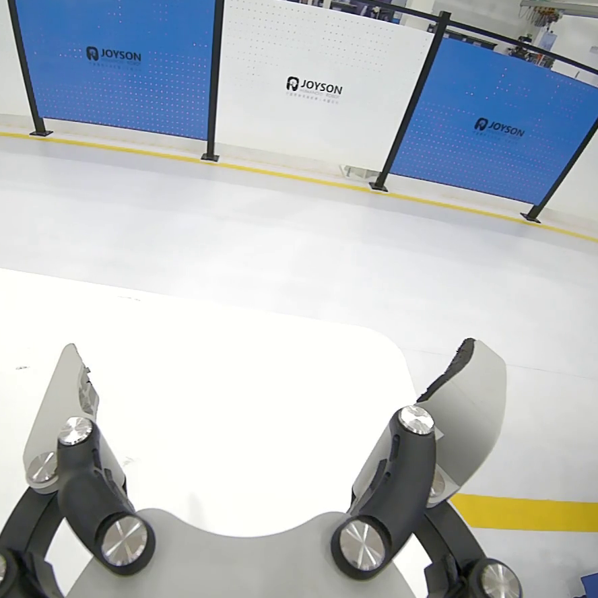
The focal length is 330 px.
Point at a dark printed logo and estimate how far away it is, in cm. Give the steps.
Location: (316, 90)
Edge pixels: (286, 84), (340, 95)
Size in pixels = √((340 − 286)² + (95 − 84)²) = 55 px
Actual size ≈ 37.8 cm
Depth = focal length × actual size ÷ size in pixels = 330 × 37.8 ÷ 55 = 226.8 cm
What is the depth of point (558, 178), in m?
2.301
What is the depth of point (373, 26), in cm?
184.2
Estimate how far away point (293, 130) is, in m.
2.304
